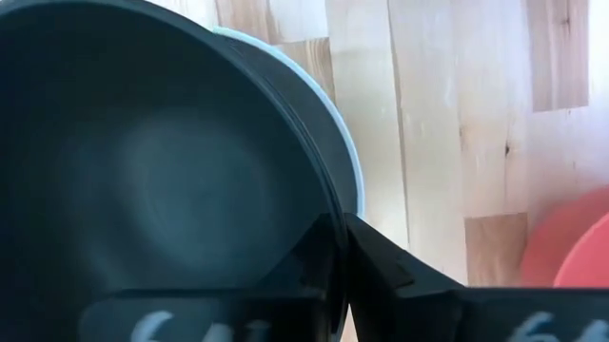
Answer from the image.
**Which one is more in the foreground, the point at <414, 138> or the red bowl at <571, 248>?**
the red bowl at <571, 248>

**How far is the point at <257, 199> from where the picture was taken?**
5.3 inches

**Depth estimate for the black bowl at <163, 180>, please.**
5.5 inches

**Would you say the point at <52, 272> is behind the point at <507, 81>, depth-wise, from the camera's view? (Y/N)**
N

